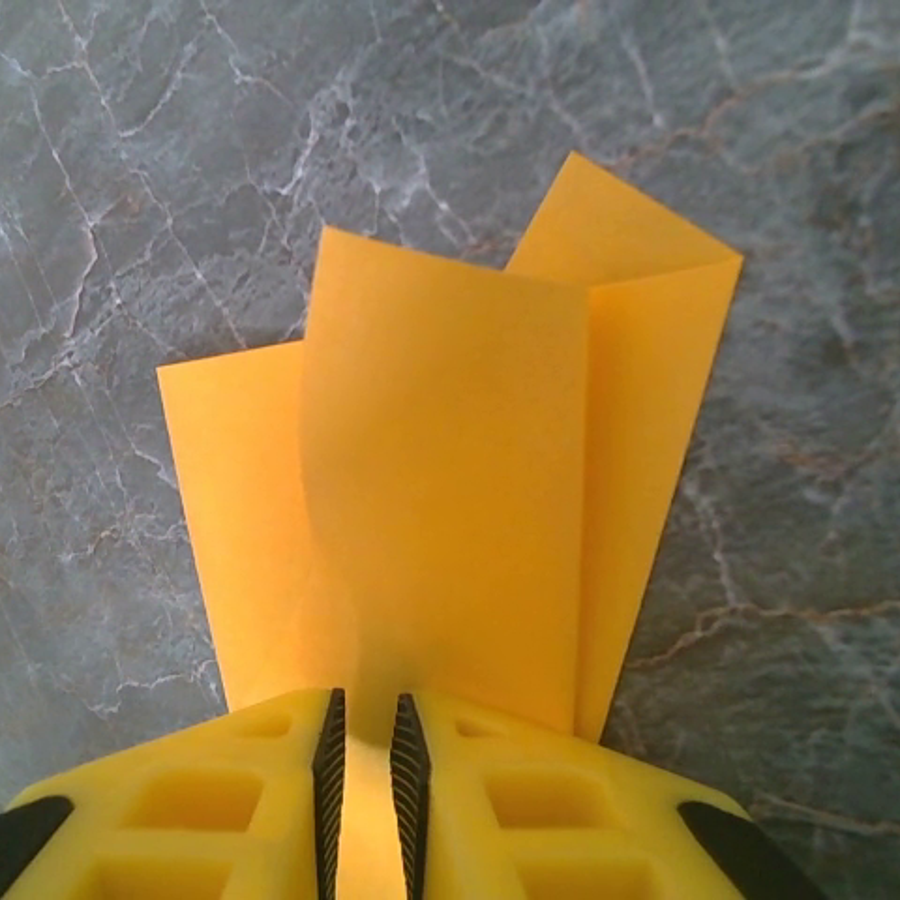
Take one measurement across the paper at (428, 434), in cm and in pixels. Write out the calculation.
Actual span ≈ 5.2 cm
Edge pixels: (313, 292), (618, 670)
Span in the image = √((618 − 313)² + (670 − 292)²) = 486 px
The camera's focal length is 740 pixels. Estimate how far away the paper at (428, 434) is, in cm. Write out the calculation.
Depth = focal length × actual span / span in the image = 740 × 5.2 / 486 = 7.9 cm
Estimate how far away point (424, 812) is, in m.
0.07
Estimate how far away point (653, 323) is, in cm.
6.3
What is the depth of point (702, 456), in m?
0.06
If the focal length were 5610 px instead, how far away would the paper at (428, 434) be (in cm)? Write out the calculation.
Depth = focal length × actual span / span in the image = 5610 × 5.2 / 486 = 60.0 cm
